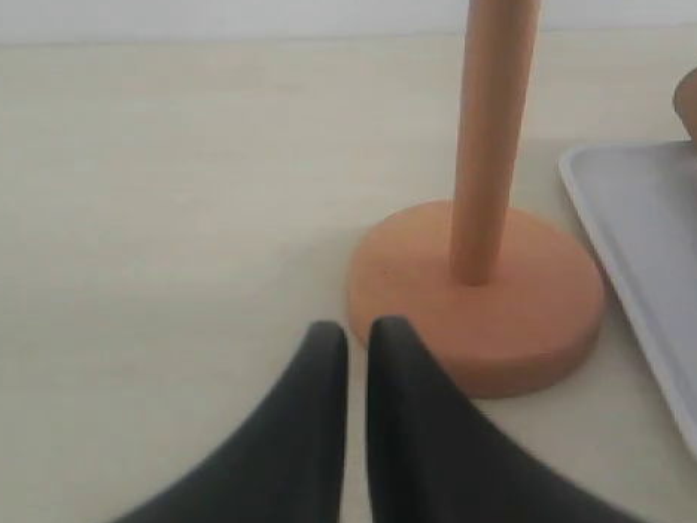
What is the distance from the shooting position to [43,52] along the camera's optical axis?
25.92 inches

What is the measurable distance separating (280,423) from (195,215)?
0.384 meters

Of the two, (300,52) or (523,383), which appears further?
(300,52)

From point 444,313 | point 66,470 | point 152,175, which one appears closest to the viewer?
point 66,470

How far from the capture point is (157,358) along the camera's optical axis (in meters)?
0.365

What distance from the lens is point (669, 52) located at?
0.619 m

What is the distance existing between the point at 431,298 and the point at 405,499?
28.9cm

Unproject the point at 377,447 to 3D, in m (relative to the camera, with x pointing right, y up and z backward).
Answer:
(0.004, -0.026, -0.107)

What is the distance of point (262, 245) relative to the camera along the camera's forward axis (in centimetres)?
43.1

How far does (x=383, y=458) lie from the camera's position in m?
0.098

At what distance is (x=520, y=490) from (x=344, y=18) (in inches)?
24.84

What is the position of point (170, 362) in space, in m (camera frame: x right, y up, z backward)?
(-0.086, -0.049, -0.362)

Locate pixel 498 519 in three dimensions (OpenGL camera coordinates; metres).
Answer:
(0.013, -0.022, -0.064)

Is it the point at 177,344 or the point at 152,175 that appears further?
the point at 152,175

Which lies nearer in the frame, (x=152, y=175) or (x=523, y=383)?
(x=523, y=383)

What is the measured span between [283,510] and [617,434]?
0.288m

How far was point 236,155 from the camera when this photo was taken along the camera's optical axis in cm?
51.1

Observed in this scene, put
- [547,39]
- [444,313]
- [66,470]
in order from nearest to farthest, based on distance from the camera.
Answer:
[66,470], [444,313], [547,39]

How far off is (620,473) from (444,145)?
26.9 cm

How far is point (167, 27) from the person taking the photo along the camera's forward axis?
65.4 centimetres

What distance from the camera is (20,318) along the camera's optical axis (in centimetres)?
39.0

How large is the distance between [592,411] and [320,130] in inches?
11.45

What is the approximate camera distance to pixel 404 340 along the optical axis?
0.353 ft
